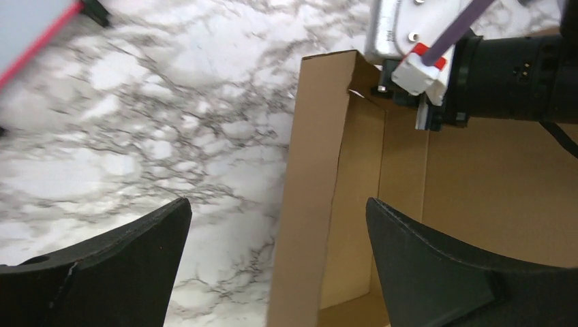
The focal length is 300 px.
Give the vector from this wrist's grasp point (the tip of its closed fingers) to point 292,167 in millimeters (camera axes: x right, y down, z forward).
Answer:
(8, -19, 113)

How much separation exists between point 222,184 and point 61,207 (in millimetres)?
160

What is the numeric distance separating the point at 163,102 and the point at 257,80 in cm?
11.6

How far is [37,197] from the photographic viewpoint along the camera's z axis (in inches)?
11.22

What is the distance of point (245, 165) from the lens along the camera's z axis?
0.357 metres

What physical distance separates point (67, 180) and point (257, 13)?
29.4 cm

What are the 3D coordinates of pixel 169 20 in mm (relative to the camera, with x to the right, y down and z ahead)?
(-144, -172, 345)

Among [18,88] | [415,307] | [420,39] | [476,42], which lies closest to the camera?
[415,307]

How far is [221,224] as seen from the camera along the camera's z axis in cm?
34.0

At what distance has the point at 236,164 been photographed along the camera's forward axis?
1.159 feet

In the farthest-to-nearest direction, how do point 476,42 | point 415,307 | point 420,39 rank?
point 476,42 > point 420,39 > point 415,307

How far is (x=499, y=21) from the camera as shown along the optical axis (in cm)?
54.4

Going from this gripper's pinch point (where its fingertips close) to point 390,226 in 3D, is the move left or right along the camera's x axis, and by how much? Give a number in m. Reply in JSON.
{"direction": "right", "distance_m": 0.045}

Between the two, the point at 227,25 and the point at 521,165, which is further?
the point at 227,25

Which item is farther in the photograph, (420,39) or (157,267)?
(420,39)

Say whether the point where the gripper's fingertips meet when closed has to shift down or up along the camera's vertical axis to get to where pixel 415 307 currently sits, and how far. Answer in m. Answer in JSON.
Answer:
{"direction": "down", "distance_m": 0.025}

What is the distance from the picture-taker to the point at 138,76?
327 mm

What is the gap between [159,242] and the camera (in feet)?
0.373

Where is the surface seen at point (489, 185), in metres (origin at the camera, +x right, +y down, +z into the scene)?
(0.211, 0.020, 0.313)

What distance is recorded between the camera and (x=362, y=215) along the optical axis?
0.374 m

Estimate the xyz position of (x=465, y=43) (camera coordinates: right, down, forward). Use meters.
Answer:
(0.124, -0.088, 0.208)

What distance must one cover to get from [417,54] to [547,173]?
22.4cm

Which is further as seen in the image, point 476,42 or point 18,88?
point 18,88

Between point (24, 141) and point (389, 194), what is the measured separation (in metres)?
0.406

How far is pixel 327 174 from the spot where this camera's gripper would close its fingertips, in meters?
0.099

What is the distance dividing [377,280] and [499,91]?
0.268 metres

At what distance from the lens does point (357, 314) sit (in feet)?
1.067
